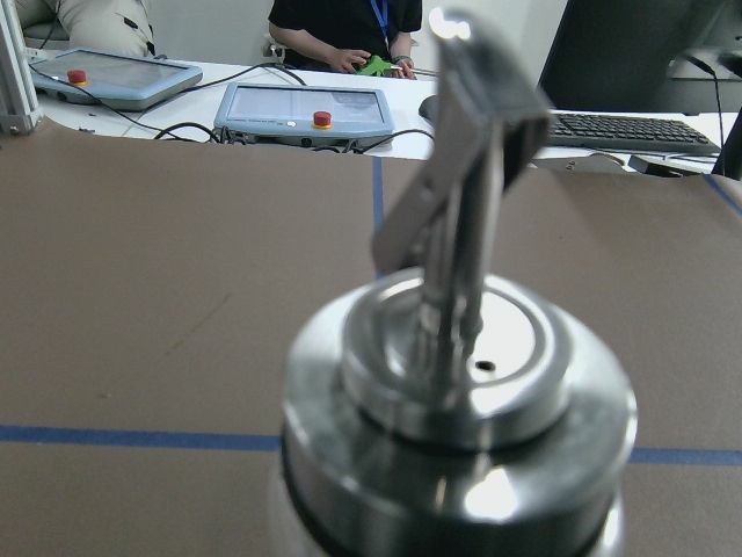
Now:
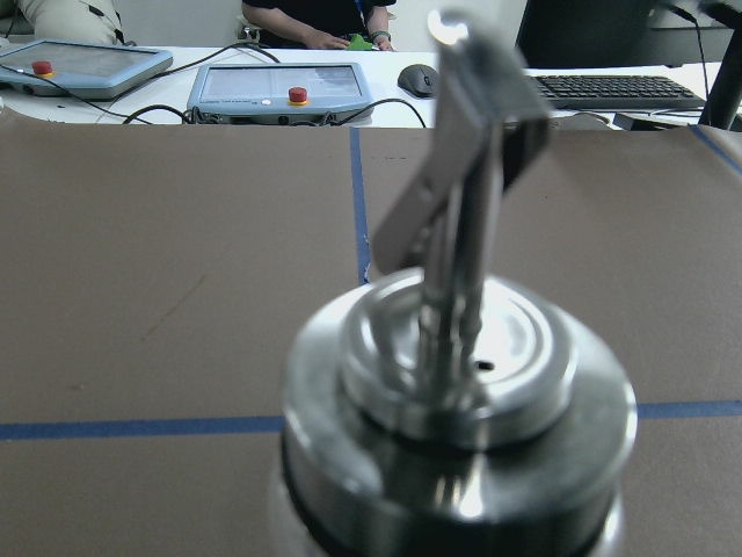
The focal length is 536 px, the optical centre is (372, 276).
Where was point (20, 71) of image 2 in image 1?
[55, 78]
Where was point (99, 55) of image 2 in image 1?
[131, 66]
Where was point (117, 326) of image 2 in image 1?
[144, 338]
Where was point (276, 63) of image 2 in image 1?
[302, 85]
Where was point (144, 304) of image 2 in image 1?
[170, 318]
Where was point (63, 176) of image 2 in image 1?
[96, 188]
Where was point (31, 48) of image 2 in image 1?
[67, 55]
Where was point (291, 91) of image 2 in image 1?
[316, 114]
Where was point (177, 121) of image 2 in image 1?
[206, 138]
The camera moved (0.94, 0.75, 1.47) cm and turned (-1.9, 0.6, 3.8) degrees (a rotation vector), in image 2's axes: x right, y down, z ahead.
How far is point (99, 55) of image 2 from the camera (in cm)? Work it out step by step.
Match in image 1: (131, 66)
Lens distortion: small
Without the rotation = (131, 66) rotated by (1.9, -0.6, -3.8) degrees = (107, 61)
Disparity in x = 107 − 99 = 8 px, too small to triangulate
Depth by eye ≈ 101.0 cm
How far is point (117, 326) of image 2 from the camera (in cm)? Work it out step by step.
Match in image 1: (144, 338)
Lens distortion: small
Without the rotation = (144, 338) rotated by (1.9, -0.6, -3.8) degrees = (142, 335)
Disparity in x = 142 − 117 = 25 px
Pixels from centre = 142 − 372 = -230 px
Depth = (focal length × move right − pixels from centre × move ahead) / disparity = (536 × 0.94 − (-230) × 1.47) / 25 = (503.84 − (-338.1)) / 25 = 841.94 / 25 = 33.7 cm
